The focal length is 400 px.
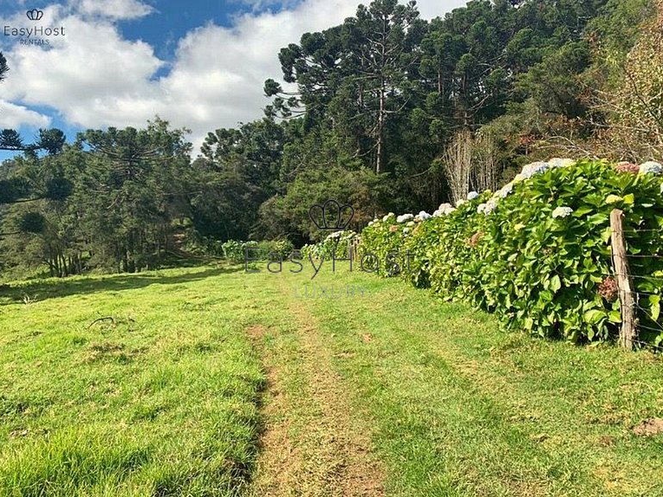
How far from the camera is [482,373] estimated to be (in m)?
3.28

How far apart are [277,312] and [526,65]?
95.4 ft

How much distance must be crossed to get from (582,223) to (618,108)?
18.7ft

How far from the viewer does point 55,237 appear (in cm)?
2475

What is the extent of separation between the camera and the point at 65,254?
27104mm

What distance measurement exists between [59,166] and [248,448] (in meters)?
38.7

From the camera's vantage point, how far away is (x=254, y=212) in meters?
34.5

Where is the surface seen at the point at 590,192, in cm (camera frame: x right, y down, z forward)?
(224, -48, 342)

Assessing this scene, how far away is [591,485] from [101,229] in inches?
1174

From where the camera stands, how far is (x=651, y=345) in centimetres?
305

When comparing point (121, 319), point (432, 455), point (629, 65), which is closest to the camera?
point (432, 455)

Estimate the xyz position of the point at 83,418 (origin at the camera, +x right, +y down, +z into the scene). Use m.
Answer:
(-1.71, 1.18, 2.73)

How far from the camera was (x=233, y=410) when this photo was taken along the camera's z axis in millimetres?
2786

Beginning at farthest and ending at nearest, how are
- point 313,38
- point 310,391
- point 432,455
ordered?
point 313,38 > point 310,391 > point 432,455

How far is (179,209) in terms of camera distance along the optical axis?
30.9m

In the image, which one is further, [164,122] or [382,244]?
[164,122]

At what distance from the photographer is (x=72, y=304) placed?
358 inches

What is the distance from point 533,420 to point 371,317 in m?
3.08

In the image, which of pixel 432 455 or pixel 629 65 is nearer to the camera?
pixel 432 455

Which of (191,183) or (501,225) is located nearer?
(501,225)

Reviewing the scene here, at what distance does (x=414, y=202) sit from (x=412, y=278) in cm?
2039

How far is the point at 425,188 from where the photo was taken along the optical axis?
86.3 feet

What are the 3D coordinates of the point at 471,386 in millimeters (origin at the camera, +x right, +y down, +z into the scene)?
(1081, 1071, 3067)
